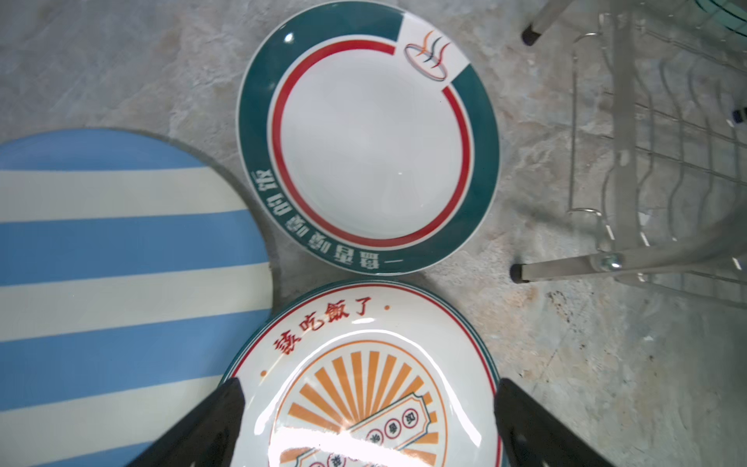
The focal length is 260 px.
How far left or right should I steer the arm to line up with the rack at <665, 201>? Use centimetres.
32.1 centimeters to the right.
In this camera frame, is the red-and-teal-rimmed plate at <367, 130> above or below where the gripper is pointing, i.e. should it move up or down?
Up.
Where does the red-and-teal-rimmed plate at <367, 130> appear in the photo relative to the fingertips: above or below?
Above.
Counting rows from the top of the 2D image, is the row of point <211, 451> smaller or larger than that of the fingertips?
Larger.
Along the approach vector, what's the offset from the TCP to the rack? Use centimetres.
20.2 centimeters.
